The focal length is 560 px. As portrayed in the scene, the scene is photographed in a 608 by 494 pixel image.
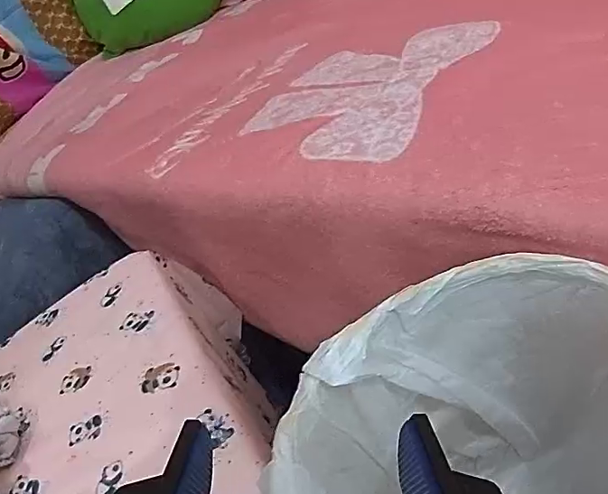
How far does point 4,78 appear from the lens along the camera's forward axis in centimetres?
105.2

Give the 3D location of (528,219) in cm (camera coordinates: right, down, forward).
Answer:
(14.2, -2.0, 33.7)

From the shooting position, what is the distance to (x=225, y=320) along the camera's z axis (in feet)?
2.186

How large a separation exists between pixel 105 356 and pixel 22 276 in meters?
0.413

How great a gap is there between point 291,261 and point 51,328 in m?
0.256

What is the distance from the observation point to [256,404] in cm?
45.6

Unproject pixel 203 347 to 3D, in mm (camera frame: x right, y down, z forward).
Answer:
(-80, 80, 440)

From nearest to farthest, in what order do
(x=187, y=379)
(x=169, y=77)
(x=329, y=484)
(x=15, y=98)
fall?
1. (x=329, y=484)
2. (x=187, y=379)
3. (x=169, y=77)
4. (x=15, y=98)

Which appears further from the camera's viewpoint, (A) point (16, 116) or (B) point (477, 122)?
(A) point (16, 116)

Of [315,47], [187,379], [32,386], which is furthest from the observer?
[315,47]

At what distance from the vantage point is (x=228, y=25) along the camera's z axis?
98.5cm

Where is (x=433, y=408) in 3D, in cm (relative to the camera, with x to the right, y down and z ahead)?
(9.2, 11.4, 38.0)

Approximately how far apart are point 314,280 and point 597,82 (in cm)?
30.6

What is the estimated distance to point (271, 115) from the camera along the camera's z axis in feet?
1.892

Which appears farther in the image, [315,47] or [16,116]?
[16,116]

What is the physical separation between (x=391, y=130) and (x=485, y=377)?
0.702ft

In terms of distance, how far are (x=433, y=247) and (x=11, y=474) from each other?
38.2 cm

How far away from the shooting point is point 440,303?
1.147ft

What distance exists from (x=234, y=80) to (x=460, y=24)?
1.005 feet

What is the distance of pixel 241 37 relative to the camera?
35.17 inches

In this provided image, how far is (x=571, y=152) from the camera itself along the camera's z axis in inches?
13.94

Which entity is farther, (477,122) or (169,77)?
(169,77)

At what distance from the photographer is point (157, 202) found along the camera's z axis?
60.8 centimetres
